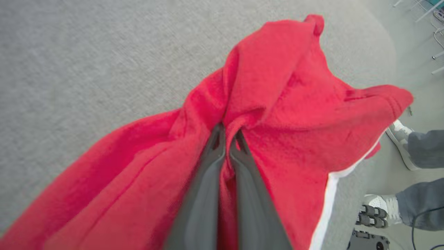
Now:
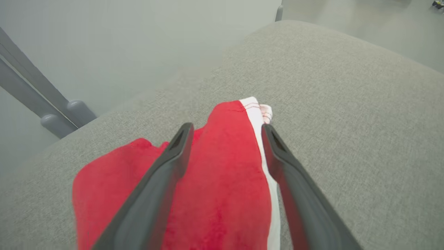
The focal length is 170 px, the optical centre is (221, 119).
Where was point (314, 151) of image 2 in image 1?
[227, 12]
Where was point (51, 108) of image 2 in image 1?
out of view
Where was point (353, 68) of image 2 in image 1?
out of view
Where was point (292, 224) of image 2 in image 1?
on the gripper
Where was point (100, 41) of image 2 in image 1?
out of view
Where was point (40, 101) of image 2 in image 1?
out of view
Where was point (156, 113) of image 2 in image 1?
out of view
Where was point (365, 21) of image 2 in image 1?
out of view
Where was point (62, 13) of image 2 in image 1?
out of view
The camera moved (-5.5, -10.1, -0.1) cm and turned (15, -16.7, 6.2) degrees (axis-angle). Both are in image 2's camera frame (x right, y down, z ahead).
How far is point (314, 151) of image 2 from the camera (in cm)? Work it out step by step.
Match in image 1: (227, 12)
Lens distortion: small
Without the rotation = (227, 12) rotated by (-15, 16.7, -6.2) degrees = (266, 61)
Shift in y = 61 - 151 = -90 px
Pixels from centre = 61 - 119 = -58 px
Depth = (focal length × move down - pixels from centre × move ahead) / shift = (170 × (-10.1) - (-58) × (-0.1)) / (-90) = (-1717 - 5.8) / (-90) = -1722.8 / (-90) = 19.1 cm
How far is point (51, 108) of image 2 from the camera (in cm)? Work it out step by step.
Match in image 1: out of view, so can't triangulate
Depth by eye ≈ 41.2 cm
